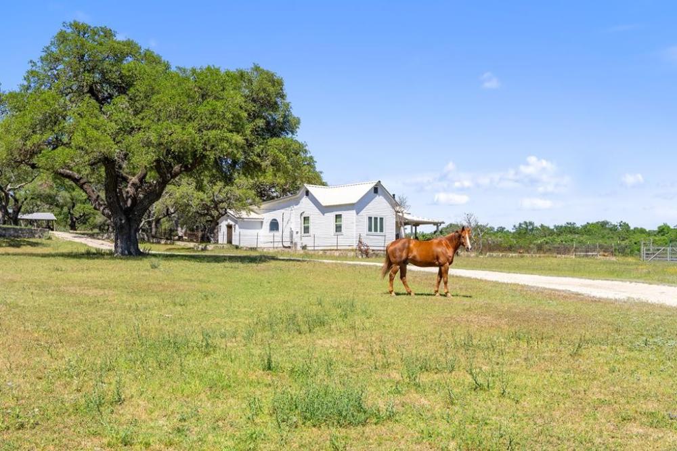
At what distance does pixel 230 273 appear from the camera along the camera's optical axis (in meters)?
25.4

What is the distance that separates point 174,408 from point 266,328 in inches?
191

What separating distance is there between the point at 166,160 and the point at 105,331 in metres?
21.9

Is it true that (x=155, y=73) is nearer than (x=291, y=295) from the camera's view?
No

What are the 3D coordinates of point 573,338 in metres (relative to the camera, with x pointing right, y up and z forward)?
(4.23, -2.04, 10.95)

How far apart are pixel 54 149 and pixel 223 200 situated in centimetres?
2981

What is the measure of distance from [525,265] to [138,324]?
3342 centimetres

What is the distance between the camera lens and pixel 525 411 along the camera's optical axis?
6816mm

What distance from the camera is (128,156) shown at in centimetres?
3322

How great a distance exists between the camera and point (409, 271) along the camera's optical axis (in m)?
29.4

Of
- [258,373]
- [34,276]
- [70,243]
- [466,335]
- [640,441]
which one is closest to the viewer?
[640,441]

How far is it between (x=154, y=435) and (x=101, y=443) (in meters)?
0.49

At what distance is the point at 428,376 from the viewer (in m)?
8.26

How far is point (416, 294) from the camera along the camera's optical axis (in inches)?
714

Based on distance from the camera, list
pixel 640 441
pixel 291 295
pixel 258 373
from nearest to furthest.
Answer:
pixel 640 441
pixel 258 373
pixel 291 295

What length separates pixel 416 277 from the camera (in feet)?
84.1

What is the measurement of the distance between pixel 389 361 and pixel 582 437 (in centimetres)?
344

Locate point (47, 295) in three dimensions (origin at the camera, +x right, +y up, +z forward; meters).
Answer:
(-7.66, -1.85, 16.05)

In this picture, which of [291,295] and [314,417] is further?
[291,295]

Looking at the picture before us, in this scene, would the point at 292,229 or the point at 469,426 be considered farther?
the point at 292,229

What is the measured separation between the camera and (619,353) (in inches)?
384

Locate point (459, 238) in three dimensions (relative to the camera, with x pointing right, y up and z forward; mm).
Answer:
(3547, -387, 17875)

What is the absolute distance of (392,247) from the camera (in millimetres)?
17578
